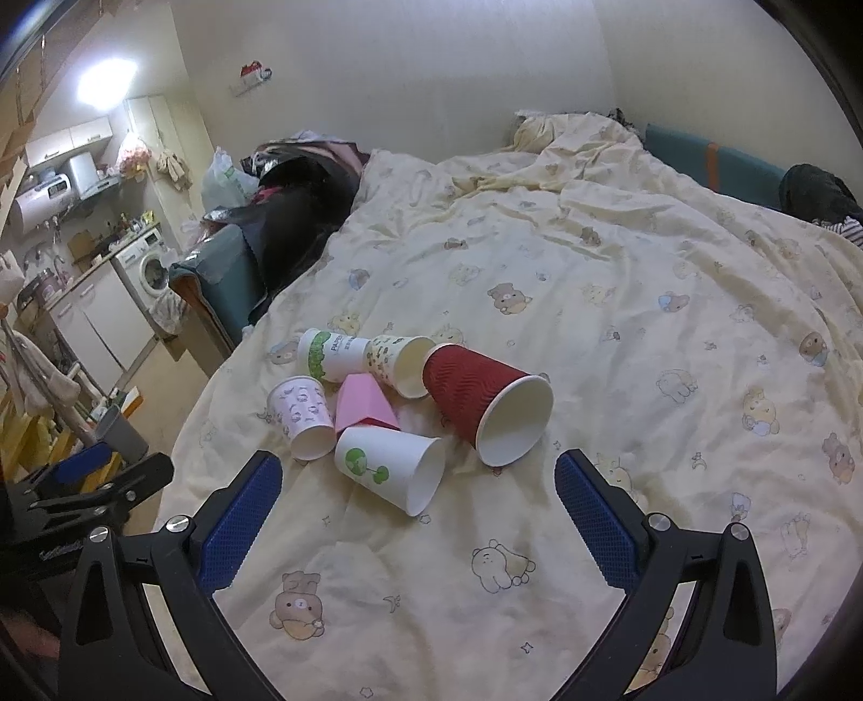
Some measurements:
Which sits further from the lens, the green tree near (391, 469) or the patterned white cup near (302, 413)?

The more distant is the patterned white cup.

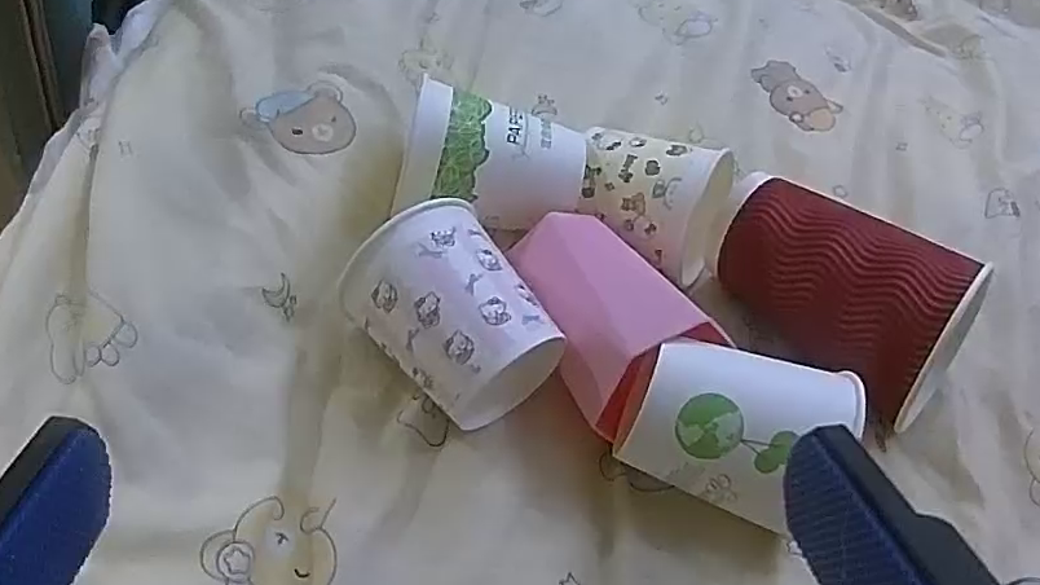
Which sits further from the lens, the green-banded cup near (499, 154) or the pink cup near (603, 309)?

The more distant is the green-banded cup.

